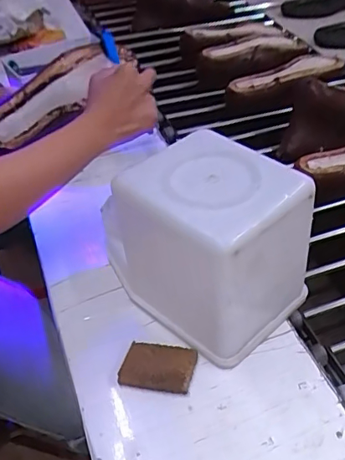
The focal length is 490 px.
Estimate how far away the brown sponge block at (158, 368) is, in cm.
48.8
